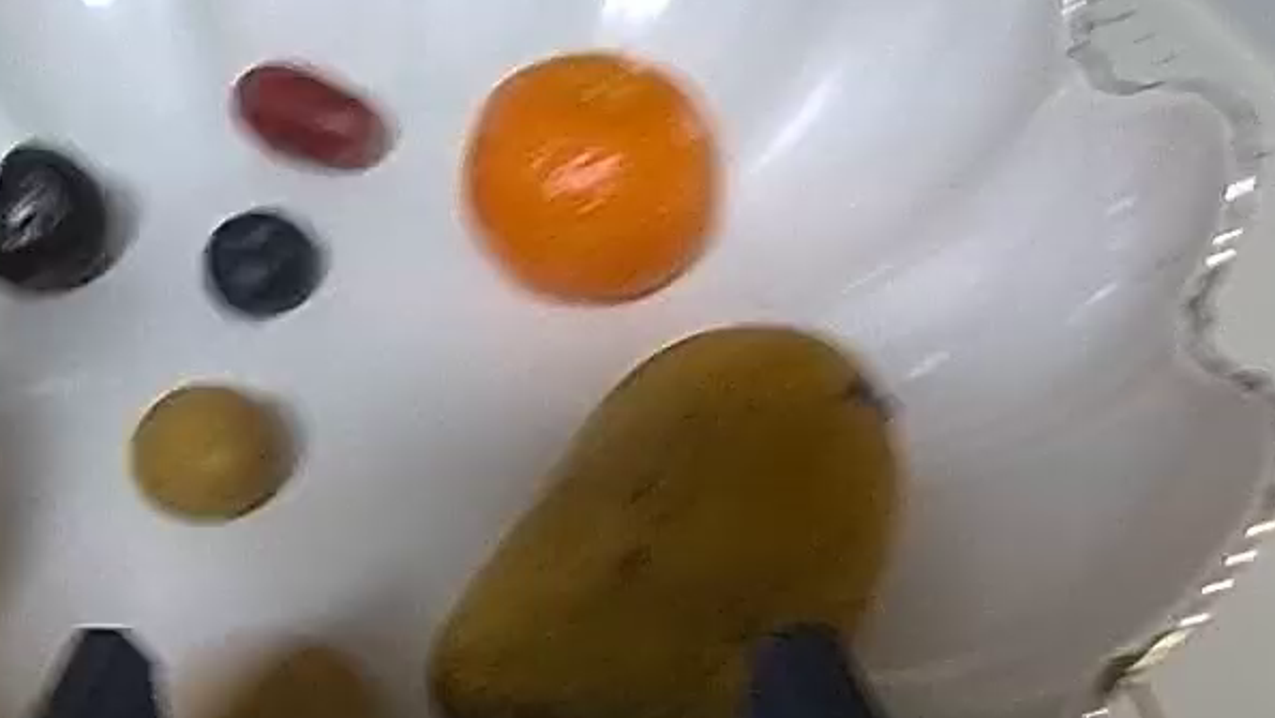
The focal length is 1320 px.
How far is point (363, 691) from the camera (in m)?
0.19
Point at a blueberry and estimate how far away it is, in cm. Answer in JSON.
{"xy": [266, 262], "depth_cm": 23.7}
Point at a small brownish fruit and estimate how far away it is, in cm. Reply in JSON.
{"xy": [208, 451], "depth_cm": 20.0}
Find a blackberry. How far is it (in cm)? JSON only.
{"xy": [37, 219], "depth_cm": 23.9}
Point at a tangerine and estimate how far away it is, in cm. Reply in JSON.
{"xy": [594, 176], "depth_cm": 22.1}
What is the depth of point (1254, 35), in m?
0.31
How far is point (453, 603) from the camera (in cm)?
20.0
